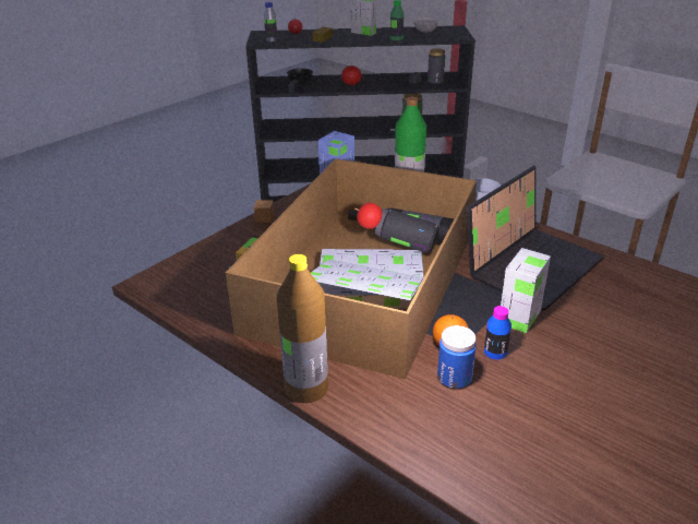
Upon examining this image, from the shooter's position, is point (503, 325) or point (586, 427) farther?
point (503, 325)

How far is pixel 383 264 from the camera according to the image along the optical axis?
163.2 cm

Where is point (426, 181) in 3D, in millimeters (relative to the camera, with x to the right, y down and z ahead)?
(209, -215, 1773)

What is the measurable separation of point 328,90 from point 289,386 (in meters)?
1.694

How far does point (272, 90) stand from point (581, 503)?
6.807ft

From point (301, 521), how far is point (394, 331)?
914 mm

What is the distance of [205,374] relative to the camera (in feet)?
8.031

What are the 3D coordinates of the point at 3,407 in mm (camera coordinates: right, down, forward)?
(-1214, 512, 2324)

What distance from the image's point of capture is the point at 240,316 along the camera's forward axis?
1.438 meters

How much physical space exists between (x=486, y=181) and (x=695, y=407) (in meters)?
0.838

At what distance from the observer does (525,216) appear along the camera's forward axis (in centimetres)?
176.0

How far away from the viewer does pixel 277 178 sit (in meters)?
2.899

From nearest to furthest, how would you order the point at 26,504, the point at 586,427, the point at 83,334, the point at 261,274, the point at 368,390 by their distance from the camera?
the point at 586,427
the point at 368,390
the point at 261,274
the point at 26,504
the point at 83,334

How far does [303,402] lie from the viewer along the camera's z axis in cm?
130.1

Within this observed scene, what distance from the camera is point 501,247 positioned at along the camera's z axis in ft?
5.601

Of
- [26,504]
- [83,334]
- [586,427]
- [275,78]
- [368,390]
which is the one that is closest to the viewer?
[586,427]

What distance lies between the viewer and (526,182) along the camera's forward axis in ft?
5.645

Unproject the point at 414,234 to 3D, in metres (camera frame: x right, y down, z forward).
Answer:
(0.163, -0.069, 1.637)

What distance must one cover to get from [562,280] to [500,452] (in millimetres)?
576

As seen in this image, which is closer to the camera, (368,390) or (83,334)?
(368,390)

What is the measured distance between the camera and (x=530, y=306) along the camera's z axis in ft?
4.686

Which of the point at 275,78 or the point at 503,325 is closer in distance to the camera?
the point at 503,325

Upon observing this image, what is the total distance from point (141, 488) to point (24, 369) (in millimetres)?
794
